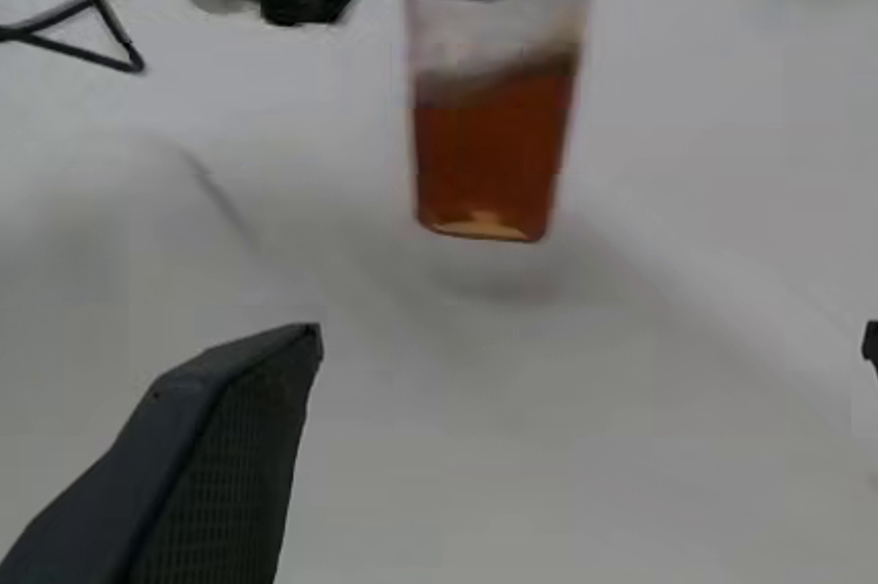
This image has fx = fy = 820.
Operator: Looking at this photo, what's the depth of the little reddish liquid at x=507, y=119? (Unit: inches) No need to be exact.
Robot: 11
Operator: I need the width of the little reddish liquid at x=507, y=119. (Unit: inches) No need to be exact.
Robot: 2
